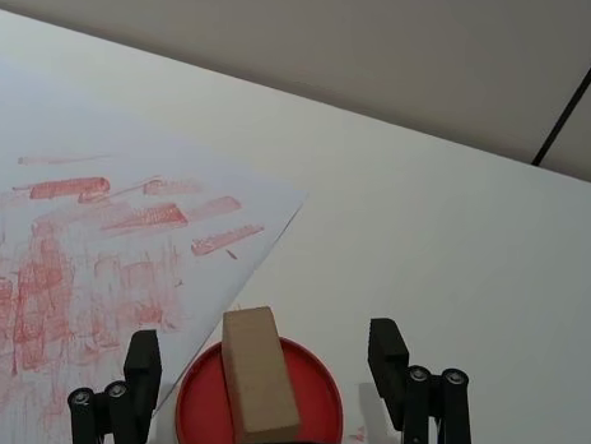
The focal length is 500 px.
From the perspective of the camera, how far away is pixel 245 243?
0.262 metres

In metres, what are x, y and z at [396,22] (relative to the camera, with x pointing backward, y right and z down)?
(-0.305, 0.060, -0.120)

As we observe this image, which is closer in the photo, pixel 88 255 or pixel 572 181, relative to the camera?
pixel 88 255

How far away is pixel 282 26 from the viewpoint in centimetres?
32.9

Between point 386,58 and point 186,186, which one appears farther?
point 386,58

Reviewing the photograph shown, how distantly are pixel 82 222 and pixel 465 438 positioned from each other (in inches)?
7.94

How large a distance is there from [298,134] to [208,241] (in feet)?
0.348

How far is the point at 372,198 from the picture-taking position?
11.67 inches

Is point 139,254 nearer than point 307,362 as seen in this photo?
No

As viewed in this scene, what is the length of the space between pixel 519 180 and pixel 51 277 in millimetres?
274

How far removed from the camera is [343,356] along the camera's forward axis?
229 mm

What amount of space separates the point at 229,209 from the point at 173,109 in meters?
0.096

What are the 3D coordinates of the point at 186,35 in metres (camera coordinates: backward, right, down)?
(-0.357, -0.079, -0.136)

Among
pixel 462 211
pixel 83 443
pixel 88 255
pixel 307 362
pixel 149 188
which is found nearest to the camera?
pixel 83 443

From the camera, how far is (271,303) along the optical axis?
0.242 m

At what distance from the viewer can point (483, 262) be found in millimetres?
277

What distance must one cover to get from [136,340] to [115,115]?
19.6 cm

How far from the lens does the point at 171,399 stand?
201 mm

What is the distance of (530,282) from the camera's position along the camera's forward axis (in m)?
0.272

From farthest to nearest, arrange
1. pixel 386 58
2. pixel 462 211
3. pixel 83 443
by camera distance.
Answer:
1. pixel 386 58
2. pixel 462 211
3. pixel 83 443

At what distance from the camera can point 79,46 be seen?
0.359 m

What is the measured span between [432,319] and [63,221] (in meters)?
0.193

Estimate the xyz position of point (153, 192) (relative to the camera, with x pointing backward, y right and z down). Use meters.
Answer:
(-0.275, -0.080, -0.017)
